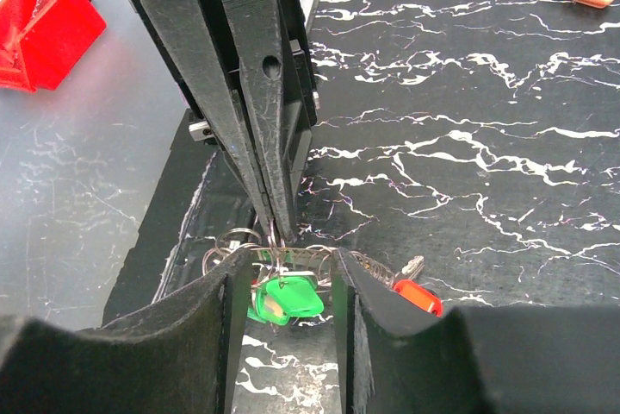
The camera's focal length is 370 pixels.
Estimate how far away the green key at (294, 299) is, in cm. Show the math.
True size ≈ 2.5 cm
Edge pixels: (286, 271), (300, 317)
Size in the image = sqrt((300 - 286)^2 + (317 - 271)^2) = 48 px
Distance from the camera = focal length * true size / size in the image = 370 * 2.5 / 48 = 19.3 cm
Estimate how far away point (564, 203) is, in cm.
30.5
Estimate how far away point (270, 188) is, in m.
0.170
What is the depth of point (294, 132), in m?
0.193
